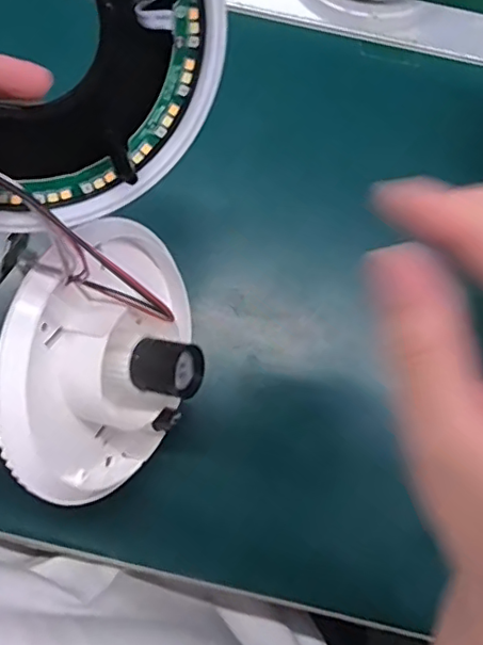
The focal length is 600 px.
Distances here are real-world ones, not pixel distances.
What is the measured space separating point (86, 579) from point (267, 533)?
0.101 m

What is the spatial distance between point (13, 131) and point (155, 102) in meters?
0.053

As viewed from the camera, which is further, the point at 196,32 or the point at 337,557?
the point at 337,557

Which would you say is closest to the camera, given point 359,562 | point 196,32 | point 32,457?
point 196,32

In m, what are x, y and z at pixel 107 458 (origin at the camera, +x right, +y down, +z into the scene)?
(-0.065, 0.065, 0.300)

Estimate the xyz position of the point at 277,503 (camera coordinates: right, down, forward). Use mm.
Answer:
(20, 103, 366)

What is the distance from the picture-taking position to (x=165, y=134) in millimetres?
216

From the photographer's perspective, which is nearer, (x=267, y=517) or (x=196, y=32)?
(x=196, y=32)

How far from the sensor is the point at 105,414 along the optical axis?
0.280 metres

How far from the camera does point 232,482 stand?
0.374 meters

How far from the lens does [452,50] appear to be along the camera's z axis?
0.402 metres

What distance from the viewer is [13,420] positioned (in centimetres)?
23.9

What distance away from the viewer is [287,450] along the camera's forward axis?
1.222 feet

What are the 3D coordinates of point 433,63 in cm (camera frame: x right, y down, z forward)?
(12.9, -17.5, 39.3)

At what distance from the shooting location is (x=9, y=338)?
0.232m

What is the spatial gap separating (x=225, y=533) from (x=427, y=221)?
0.865 ft

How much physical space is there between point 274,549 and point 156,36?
28.0 centimetres

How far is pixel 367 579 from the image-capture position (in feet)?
1.104

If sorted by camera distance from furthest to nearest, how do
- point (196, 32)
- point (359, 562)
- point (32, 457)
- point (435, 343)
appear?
1. point (359, 562)
2. point (32, 457)
3. point (196, 32)
4. point (435, 343)

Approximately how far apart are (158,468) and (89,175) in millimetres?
215

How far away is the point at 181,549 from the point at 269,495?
0.193 ft

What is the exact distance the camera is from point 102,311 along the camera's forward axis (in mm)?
275

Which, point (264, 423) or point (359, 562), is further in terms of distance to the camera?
point (264, 423)
